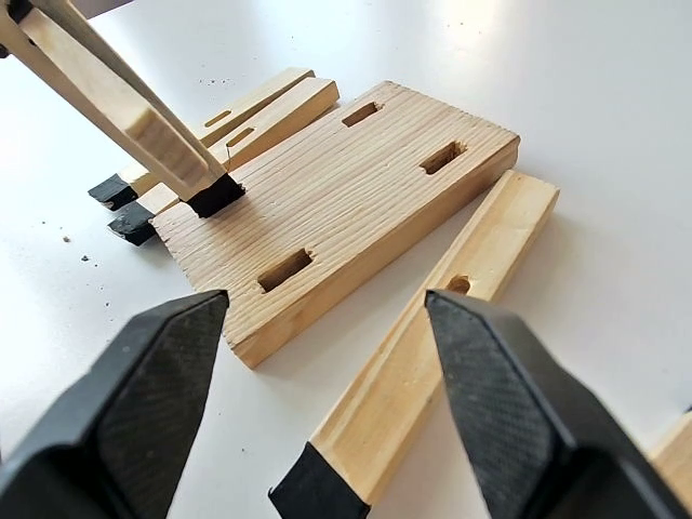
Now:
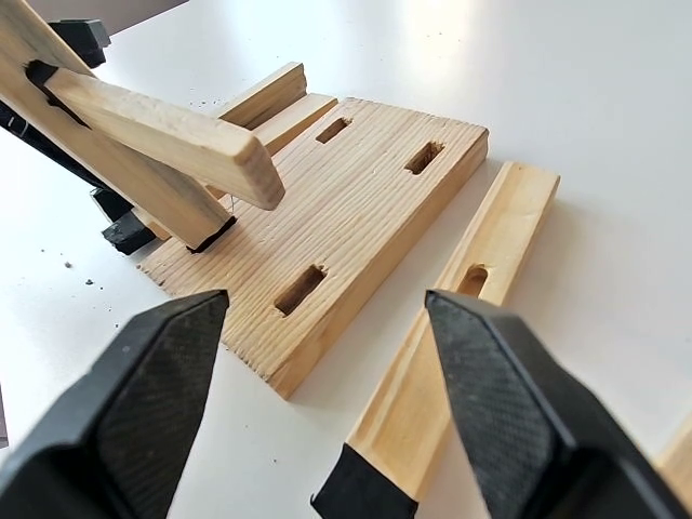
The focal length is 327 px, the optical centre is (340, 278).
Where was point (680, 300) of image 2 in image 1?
[664, 329]
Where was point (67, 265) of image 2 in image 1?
[65, 239]
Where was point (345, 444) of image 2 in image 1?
[308, 443]
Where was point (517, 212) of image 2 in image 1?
[508, 224]
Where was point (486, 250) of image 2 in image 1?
[471, 262]
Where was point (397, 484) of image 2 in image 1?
[351, 487]
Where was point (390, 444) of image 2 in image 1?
[350, 447]
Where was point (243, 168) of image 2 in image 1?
moved
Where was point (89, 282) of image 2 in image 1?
[84, 259]
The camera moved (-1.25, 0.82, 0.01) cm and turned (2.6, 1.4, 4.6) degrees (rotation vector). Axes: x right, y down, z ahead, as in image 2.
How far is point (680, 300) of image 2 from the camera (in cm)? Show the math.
Same point in image 1: (664, 329)
Lens distortion: small
With the camera's turn undone = (664, 329) rotated by (-2.6, -1.4, -4.6) degrees = (654, 317)
Disparity in x = 654 - 680 = -26 px
Pixels from centre = 654 - 340 = 314 px
Depth = (focal length * move right - pixels from centre * move ahead) / disparity = (327 * (-1.25) - 314 * 0.01) / (-26) = (-408.75 - 3.14) / (-26) = -411.89 / (-26) = 15.8 cm
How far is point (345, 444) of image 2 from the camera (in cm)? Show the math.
Same point in image 1: (308, 443)
Lens distortion: small
With the camera's turn undone = (308, 443) rotated by (-2.6, -1.4, -4.6) degrees = (313, 465)
Disparity in x = 313 - 345 = -32 px
Pixels from centre = 313 - 340 = -27 px
Depth = (focal length * move right - pixels from centre * move ahead) / disparity = (327 * (-1.25) - (-27) * 0.01) / (-32) = (-408.75 - (-0.27)) / (-32) = -408.48 / (-32) = 12.8 cm
